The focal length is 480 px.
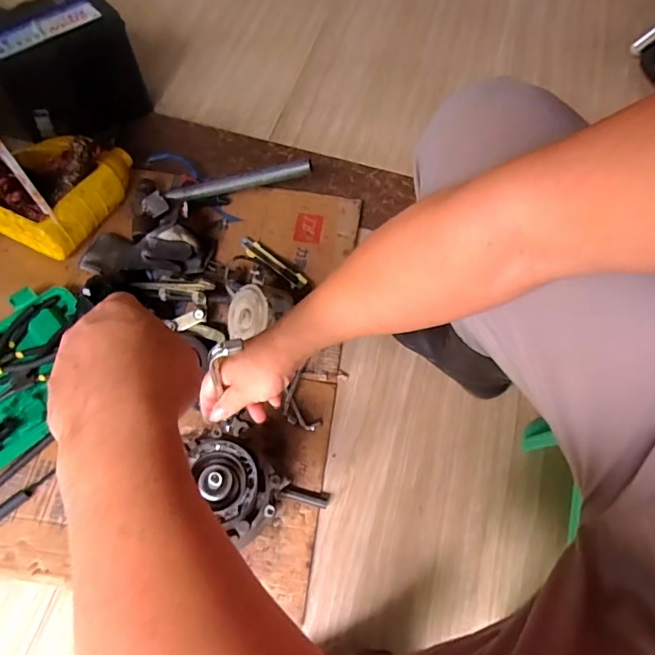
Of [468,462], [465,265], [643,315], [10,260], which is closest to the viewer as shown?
[465,265]

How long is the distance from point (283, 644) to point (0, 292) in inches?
32.78

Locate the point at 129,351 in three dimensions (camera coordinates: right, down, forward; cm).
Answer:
(-9.8, 1.2, 23.5)

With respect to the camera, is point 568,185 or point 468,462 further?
point 468,462

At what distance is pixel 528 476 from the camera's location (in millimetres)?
716

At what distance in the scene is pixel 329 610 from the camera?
2.059 feet

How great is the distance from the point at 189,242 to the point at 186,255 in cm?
2.1

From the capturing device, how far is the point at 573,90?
1235 mm

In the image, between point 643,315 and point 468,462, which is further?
point 468,462

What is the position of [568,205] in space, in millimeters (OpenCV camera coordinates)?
(126, -64, 250)

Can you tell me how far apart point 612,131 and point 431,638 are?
629 millimetres

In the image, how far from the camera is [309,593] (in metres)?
0.636

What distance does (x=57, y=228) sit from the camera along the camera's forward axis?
75.0 centimetres

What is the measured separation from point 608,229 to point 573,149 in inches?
1.89

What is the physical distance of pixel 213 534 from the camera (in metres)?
0.189

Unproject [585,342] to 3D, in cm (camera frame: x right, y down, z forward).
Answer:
(21.1, 1.2, 39.1)

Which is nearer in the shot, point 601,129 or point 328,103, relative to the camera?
point 601,129

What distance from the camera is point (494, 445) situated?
73.6 centimetres

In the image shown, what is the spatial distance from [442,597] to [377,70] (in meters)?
1.079

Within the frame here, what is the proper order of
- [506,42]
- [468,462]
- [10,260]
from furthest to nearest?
[506,42], [10,260], [468,462]

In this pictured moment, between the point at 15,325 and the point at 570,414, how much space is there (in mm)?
777

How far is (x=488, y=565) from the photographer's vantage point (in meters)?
0.660

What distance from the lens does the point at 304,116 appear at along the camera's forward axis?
102.4 cm
